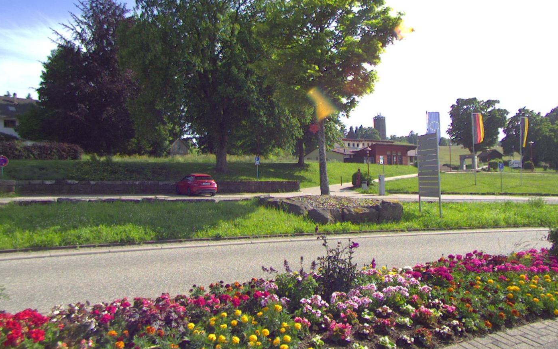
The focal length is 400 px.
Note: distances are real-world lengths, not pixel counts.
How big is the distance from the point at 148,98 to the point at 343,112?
21.9 metres

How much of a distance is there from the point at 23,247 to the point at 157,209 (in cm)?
367

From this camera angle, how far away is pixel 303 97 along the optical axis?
13562 mm

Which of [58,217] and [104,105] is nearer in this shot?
[58,217]

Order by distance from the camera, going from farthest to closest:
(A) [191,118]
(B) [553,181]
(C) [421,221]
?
1. (B) [553,181]
2. (A) [191,118]
3. (C) [421,221]

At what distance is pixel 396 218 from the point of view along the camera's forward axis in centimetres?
1225

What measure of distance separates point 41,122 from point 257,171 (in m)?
36.1

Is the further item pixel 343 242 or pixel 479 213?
pixel 479 213

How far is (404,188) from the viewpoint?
36714 mm

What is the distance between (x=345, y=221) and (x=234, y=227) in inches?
124

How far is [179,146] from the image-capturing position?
225 ft

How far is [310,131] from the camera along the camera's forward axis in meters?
41.5

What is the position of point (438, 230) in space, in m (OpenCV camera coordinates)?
(4.54, 1.52, 11.39)

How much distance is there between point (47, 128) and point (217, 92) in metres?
36.1

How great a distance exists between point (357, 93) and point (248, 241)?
6778 mm

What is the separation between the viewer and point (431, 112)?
132 ft

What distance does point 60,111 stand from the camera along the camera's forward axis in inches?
1877

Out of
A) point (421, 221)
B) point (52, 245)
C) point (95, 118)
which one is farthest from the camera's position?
point (95, 118)

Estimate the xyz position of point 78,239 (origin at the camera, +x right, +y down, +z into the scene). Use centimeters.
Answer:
(-405, 126, 783)

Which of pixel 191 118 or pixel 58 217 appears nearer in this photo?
pixel 58 217

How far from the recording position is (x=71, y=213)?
30.4ft

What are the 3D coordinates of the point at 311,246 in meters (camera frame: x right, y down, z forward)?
(0.71, 1.51, 8.71)

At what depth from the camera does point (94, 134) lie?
50.3m
